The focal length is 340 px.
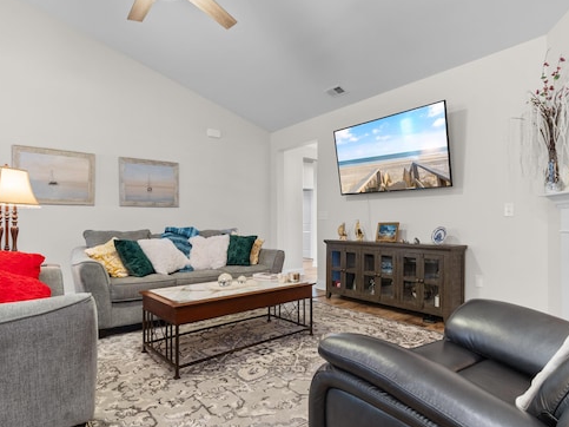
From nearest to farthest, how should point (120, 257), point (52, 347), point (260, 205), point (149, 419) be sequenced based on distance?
1. point (52, 347)
2. point (149, 419)
3. point (120, 257)
4. point (260, 205)

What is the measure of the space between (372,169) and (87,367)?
340cm

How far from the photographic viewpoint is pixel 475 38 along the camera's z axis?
299cm

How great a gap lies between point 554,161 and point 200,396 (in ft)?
9.75

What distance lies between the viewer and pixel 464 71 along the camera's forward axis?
3322mm

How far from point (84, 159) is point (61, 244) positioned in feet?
3.43

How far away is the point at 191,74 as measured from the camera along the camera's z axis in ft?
15.2

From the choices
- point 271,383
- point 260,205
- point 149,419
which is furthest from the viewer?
point 260,205

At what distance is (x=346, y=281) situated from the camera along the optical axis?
4.13 meters

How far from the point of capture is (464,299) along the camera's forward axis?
10.7 feet

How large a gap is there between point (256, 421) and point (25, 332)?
1064mm

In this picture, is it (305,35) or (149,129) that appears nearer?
(305,35)

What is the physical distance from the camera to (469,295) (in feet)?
10.7

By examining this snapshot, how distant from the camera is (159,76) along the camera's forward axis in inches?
187

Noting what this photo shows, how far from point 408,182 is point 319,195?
1.55 meters

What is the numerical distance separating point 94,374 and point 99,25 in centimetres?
402

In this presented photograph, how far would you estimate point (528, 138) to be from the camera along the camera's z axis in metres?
2.91

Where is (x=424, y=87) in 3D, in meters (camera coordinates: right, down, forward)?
(1.53, -1.36, 3.66)

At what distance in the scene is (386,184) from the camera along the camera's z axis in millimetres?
3910

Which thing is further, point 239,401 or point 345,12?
point 345,12

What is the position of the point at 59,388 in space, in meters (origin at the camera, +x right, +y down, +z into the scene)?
(-0.93, 0.73, 1.42)

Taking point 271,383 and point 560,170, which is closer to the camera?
point 271,383

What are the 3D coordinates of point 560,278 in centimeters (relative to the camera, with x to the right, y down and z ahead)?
(220, 52, 263)
